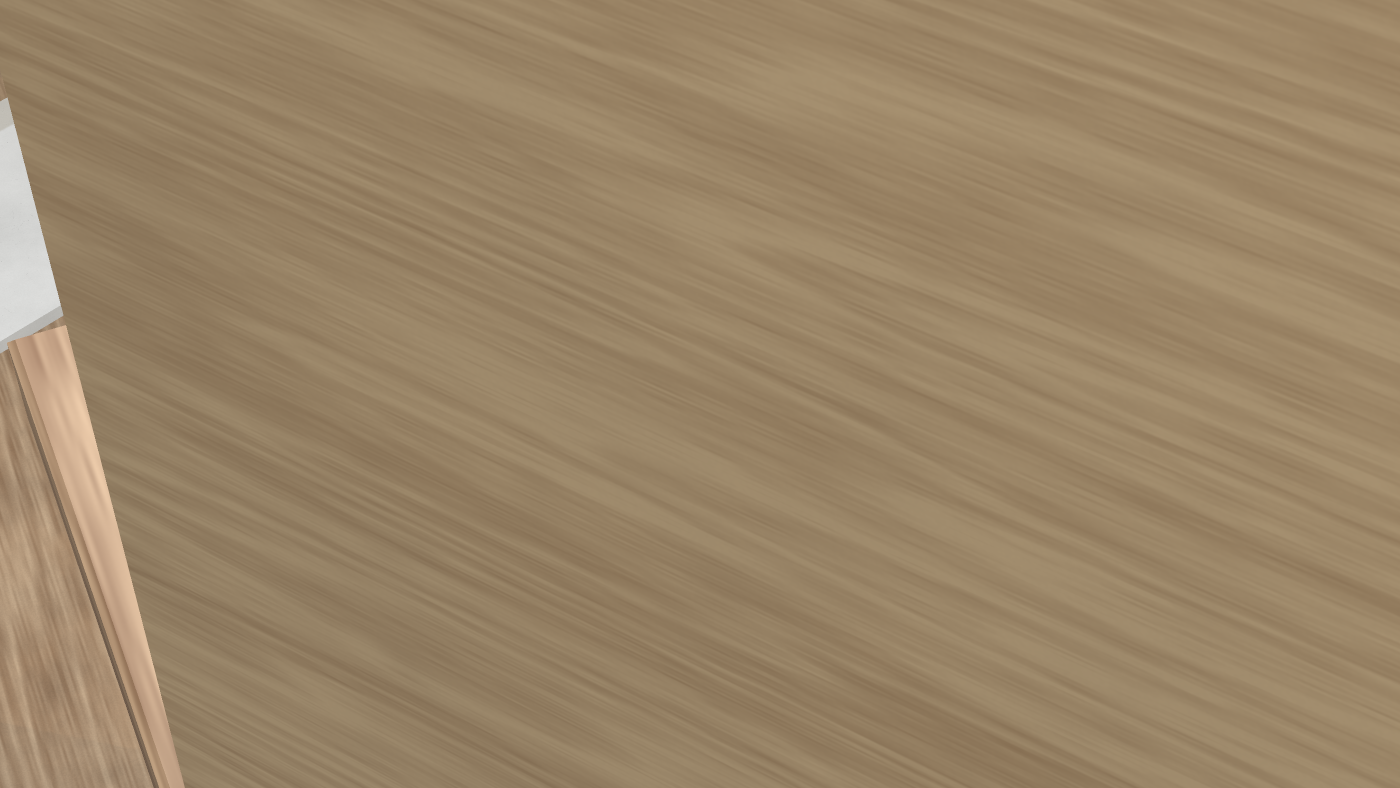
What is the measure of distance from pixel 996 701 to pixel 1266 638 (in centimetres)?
5.0

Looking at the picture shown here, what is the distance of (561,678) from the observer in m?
0.453

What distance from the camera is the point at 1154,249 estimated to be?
1.057 feet

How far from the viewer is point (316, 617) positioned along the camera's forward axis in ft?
1.595

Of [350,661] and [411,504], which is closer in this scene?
[411,504]

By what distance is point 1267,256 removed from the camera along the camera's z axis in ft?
1.027

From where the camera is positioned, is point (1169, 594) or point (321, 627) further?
point (321, 627)

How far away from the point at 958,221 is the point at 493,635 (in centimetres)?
14.7

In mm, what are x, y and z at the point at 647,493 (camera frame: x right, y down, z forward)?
(-7, 14, 408)

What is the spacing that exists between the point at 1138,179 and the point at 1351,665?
70 millimetres

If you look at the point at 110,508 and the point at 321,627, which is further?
the point at 110,508

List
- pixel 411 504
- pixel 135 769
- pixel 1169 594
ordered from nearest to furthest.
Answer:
pixel 1169 594 < pixel 411 504 < pixel 135 769

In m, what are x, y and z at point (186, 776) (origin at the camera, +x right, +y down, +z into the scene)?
(-0.099, 0.073, 0.556)

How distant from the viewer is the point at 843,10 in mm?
327

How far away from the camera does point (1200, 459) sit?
1.112 ft

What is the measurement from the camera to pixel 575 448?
411 mm

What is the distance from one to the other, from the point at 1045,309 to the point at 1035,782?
8.7cm

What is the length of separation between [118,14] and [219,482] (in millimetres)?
96

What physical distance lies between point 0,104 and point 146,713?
123.2 cm

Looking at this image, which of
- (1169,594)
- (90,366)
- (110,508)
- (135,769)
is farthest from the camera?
(135,769)

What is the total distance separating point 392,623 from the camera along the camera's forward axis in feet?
1.551

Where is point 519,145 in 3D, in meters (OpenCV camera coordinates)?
(-0.023, -0.032, 0.375)

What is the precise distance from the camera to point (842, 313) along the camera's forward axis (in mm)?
359
